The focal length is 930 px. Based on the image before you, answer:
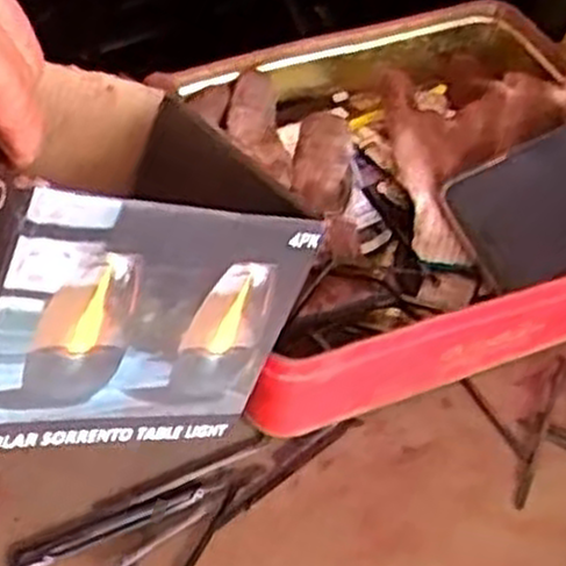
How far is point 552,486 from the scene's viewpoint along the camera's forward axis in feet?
1.38

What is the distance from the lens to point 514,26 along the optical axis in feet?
1.79

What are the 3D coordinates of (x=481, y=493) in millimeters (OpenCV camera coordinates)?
(88, 94, 416)

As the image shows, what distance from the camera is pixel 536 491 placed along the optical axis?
42.1 cm

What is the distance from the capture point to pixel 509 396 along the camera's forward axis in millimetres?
447

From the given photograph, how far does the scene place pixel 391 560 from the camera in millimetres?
390

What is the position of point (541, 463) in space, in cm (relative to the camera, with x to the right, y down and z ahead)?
(11.7, 8.3, 42.8)

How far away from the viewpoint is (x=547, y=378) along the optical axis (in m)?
0.46

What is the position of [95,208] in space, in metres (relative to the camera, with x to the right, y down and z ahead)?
(-0.141, -0.055, 0.697)

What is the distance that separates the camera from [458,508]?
0.41m

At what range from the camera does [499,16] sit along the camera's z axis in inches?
21.67

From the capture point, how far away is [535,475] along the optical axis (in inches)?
16.68
